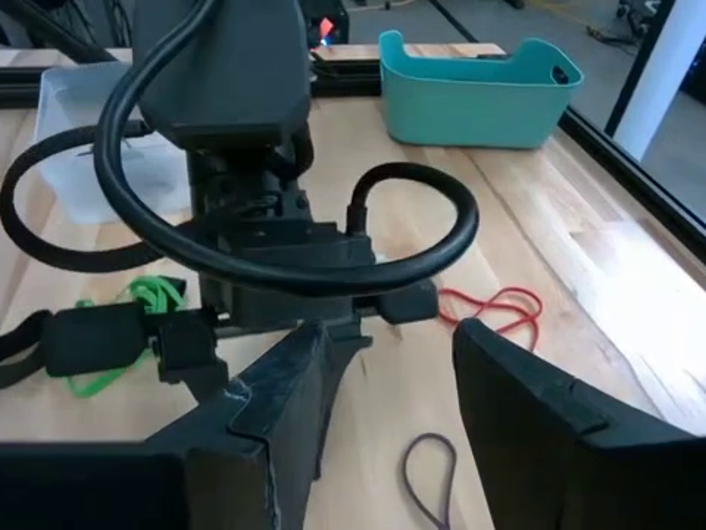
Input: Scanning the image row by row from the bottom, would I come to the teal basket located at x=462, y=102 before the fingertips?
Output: No.
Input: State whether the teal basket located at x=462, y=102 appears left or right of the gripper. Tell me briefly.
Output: Right, that's it.
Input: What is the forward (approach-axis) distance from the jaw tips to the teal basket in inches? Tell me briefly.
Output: Approx. 15.7 inches.
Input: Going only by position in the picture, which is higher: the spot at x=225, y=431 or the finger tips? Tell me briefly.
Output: The finger tips are higher in the picture.
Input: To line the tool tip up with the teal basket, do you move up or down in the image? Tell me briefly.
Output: Direction: up.
